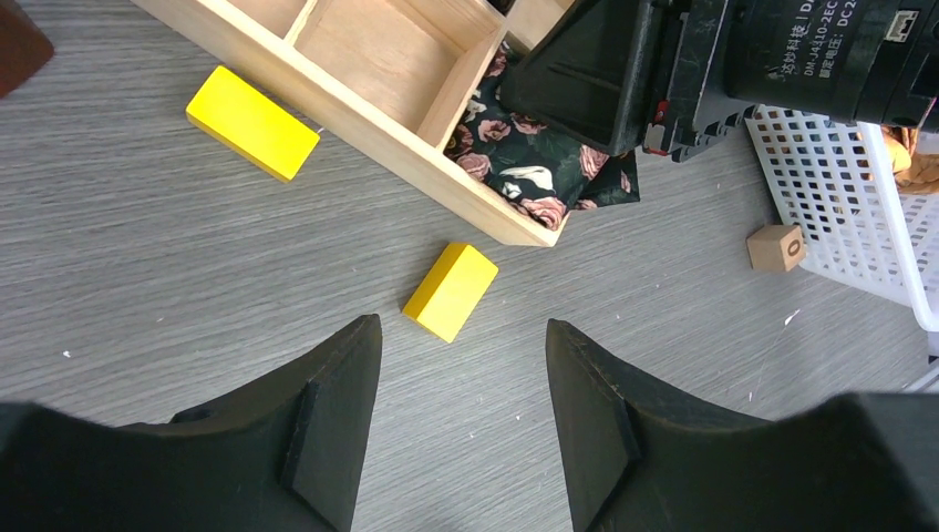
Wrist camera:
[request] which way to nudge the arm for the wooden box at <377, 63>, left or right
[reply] That's left.
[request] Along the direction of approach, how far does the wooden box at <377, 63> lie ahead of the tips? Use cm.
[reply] Looks like 16.3 cm.
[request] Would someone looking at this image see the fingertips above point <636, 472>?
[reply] Yes.
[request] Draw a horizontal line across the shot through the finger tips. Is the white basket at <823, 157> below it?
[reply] No.
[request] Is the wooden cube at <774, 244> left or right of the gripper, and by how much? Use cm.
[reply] I'd say 25.5 cm to the right.
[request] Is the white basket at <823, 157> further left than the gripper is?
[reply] no
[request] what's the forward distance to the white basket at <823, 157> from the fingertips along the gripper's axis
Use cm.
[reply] 19.9 cm.
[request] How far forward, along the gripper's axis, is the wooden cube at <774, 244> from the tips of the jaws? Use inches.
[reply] About 7.2 in, forward only.
